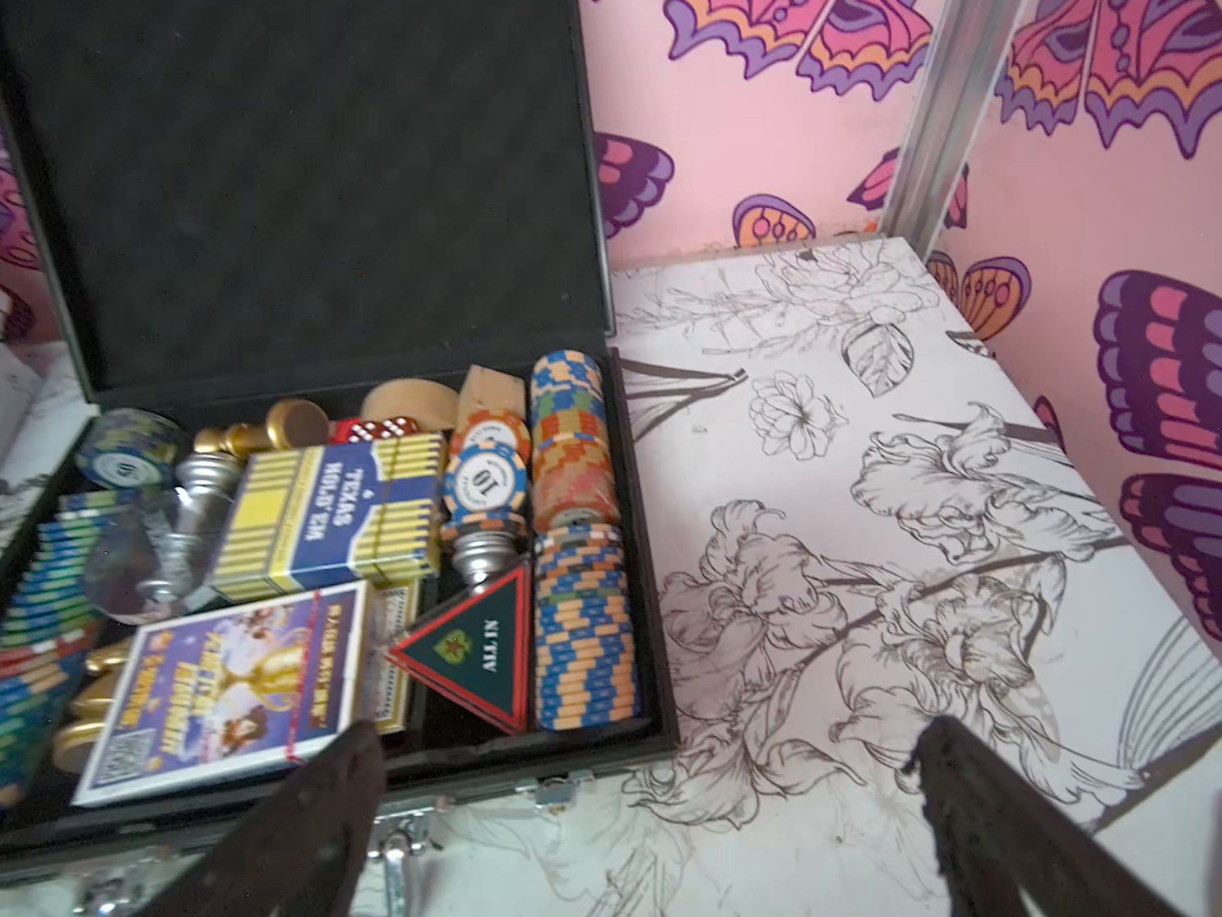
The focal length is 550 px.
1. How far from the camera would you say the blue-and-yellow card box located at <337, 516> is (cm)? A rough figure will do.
Around 25 cm.
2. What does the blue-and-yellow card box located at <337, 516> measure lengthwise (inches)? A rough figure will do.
Around 4 in.
